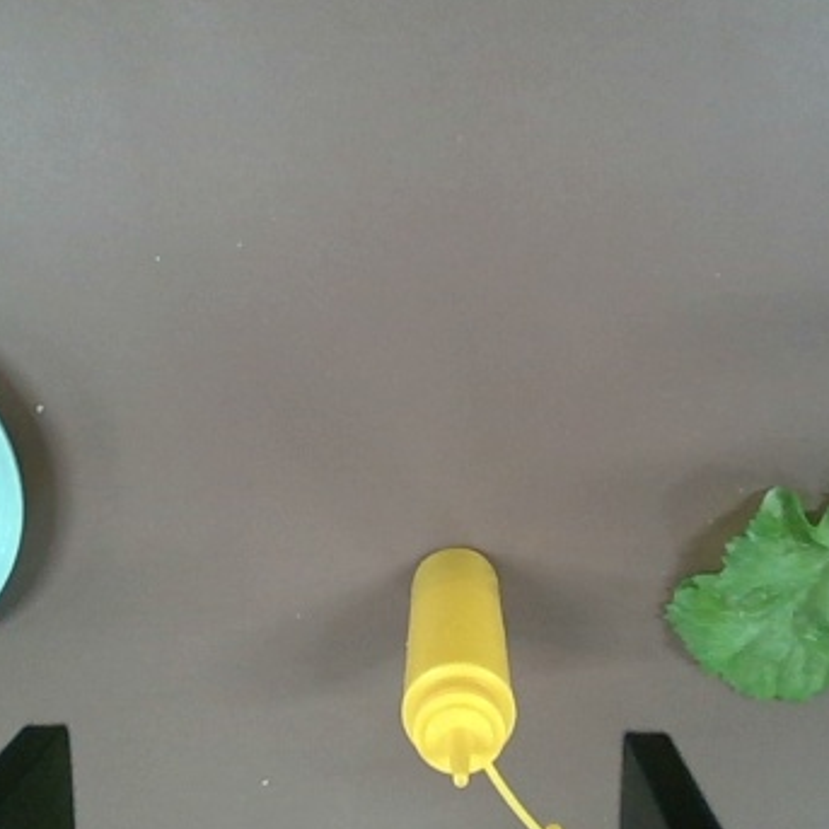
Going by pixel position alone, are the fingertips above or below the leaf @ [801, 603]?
In the image, the fingertips are below the leaf @ [801, 603].
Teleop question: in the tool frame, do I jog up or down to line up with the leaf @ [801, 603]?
The gripper should go down.
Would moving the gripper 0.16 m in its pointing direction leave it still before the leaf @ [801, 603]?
Yes
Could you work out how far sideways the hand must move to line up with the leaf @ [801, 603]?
It's 223 mm right.
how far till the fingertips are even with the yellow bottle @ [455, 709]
Around 202 mm to go.
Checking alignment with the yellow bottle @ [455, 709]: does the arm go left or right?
Looks like right.
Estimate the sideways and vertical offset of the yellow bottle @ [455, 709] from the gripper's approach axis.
Go 28 mm right and 83 mm down.
